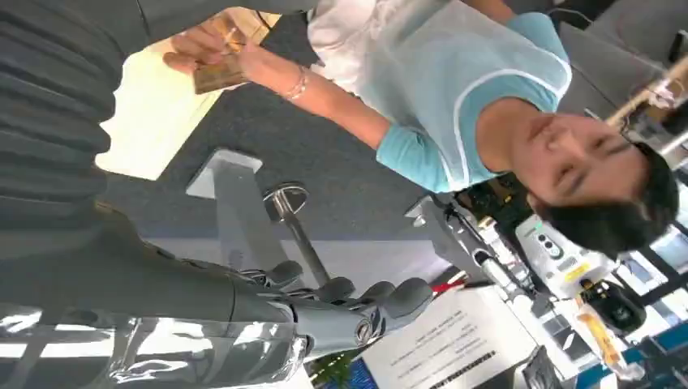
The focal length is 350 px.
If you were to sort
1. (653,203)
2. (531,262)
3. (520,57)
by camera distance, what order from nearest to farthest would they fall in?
(653,203) → (520,57) → (531,262)

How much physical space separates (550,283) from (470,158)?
4.073 feet

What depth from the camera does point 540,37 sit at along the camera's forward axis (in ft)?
2.177

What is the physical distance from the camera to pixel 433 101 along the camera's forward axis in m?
0.713

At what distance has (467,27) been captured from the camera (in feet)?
2.293

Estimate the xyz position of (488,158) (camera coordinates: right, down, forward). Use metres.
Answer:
(0.276, -0.075, 0.675)

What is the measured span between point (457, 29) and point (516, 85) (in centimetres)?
16.9

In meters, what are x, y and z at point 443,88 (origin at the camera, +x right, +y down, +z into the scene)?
(0.197, -0.217, 0.700)

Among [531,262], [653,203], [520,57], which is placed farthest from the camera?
[531,262]

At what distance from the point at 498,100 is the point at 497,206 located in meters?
1.331

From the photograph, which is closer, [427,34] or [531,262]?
[427,34]

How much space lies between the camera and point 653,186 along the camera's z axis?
1.561 ft

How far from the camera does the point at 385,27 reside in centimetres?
77.8

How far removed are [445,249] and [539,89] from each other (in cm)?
287.9

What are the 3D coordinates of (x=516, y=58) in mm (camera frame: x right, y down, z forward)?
(321, -259, 651)

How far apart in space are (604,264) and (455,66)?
135.7 cm

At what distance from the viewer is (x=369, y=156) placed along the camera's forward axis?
93.60 inches

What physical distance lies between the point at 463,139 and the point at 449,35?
0.219 m

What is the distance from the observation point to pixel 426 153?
2.308 feet

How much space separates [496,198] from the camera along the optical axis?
187.5 centimetres

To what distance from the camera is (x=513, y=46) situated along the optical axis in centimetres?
65.8

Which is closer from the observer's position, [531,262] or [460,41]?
[460,41]
